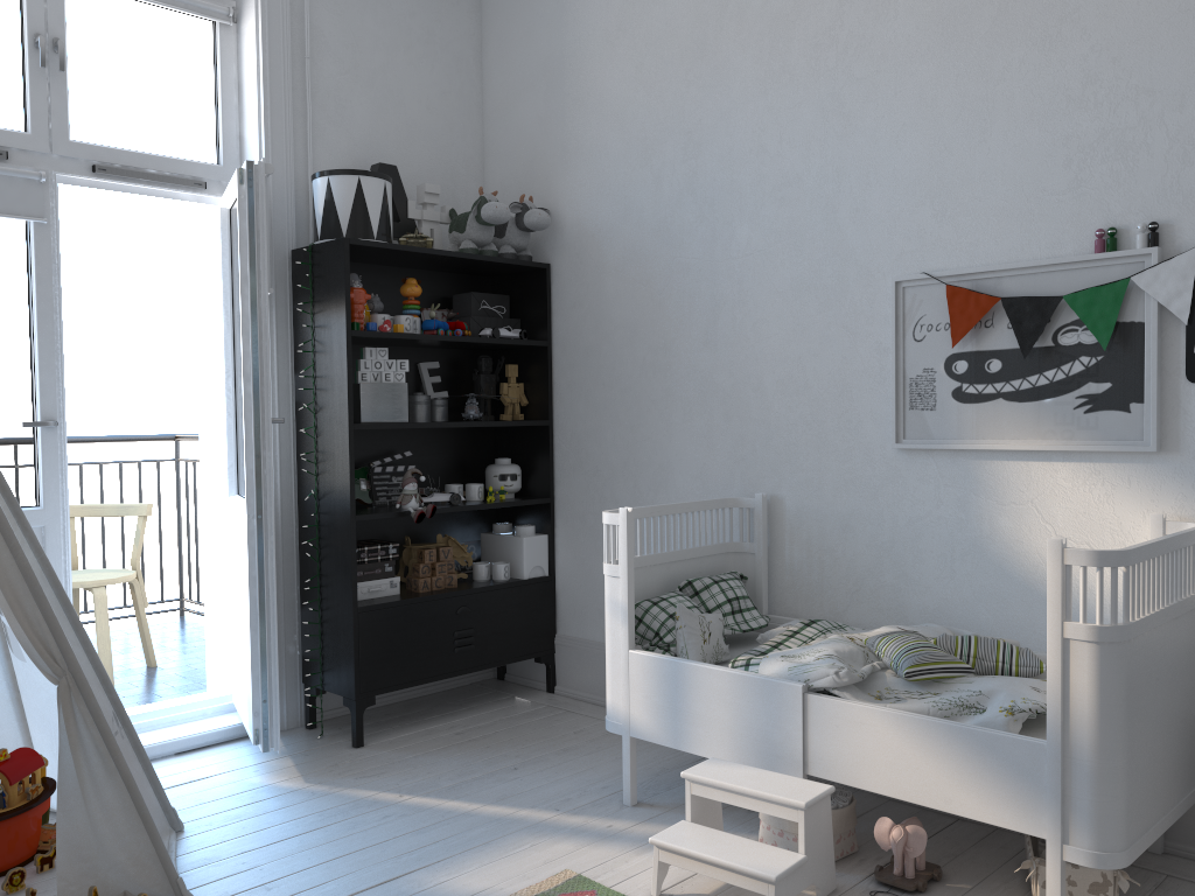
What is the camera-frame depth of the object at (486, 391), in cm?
404.4
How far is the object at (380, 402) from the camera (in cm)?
358.1
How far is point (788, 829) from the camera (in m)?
2.511
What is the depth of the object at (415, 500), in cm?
356.5
